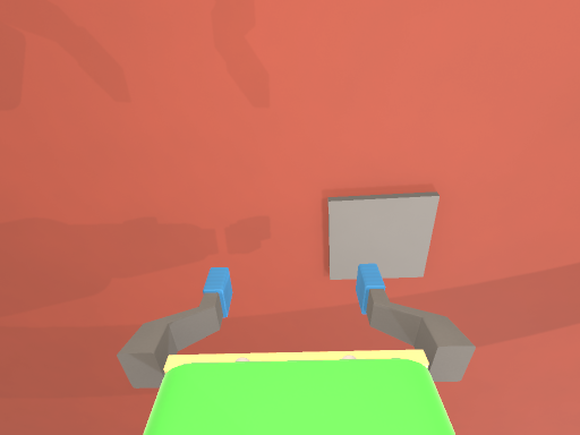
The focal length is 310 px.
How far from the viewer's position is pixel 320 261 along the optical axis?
0.753 ft

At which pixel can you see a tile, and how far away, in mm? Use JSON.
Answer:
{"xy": [381, 233], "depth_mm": 207}

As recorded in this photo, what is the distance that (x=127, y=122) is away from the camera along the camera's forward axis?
179 millimetres

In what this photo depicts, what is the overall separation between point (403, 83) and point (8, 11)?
0.660 feet

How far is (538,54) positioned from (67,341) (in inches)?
16.59

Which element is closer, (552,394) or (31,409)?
(552,394)

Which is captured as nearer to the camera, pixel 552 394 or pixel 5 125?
pixel 5 125

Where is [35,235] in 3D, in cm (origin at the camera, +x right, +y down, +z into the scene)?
(-18.9, 1.3, 22.8)

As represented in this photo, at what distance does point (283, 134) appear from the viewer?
17.9cm

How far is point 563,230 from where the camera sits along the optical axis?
0.675 feet

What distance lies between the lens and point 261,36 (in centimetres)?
15.2

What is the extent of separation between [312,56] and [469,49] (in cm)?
7.8

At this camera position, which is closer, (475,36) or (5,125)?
(475,36)

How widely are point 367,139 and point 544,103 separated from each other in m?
0.093

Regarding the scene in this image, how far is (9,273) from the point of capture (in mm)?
251

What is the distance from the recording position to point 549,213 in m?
0.199

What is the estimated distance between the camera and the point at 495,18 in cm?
14.4

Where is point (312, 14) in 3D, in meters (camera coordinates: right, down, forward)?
(0.011, -0.097, 0.146)
